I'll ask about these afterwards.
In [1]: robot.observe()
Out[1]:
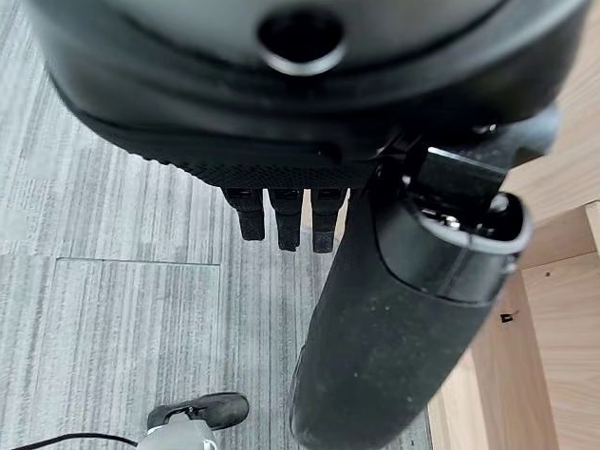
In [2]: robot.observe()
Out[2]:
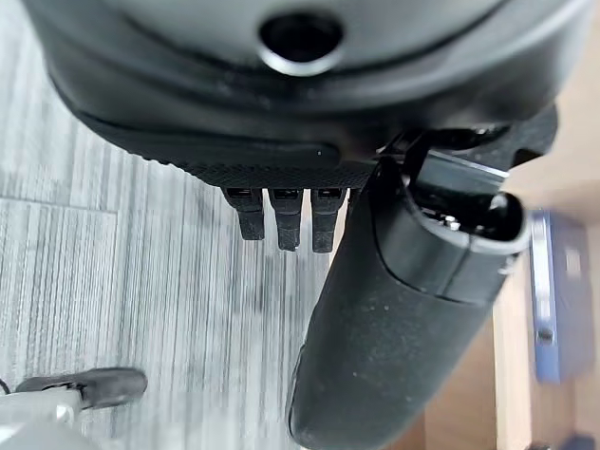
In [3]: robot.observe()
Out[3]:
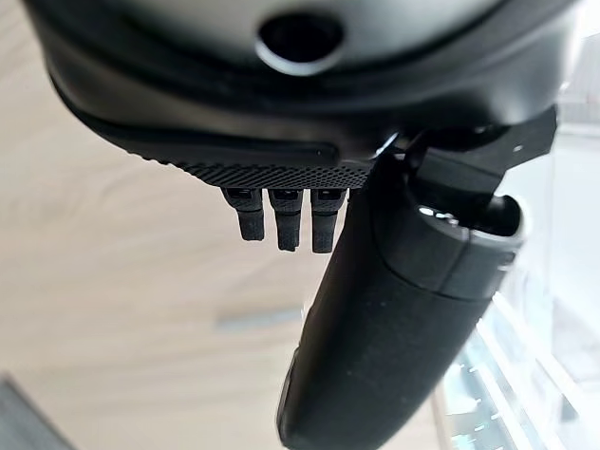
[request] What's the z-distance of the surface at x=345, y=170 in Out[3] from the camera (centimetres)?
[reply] 8.4
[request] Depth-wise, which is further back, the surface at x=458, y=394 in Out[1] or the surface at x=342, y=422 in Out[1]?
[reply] surface at x=458, y=394 in Out[1]
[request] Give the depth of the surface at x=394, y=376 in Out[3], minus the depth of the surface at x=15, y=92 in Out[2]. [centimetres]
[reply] -45.0
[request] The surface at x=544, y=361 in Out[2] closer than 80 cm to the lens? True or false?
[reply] true
